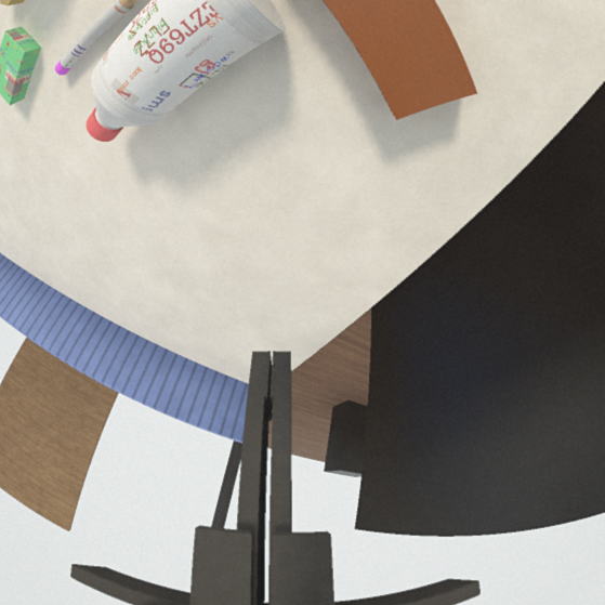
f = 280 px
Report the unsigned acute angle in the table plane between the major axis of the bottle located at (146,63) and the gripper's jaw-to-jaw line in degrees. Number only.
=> 30
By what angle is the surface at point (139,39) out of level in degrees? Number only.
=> 12
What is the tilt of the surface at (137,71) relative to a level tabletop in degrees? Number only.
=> 14
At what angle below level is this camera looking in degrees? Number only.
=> 40
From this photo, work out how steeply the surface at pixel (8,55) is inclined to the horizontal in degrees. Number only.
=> 0
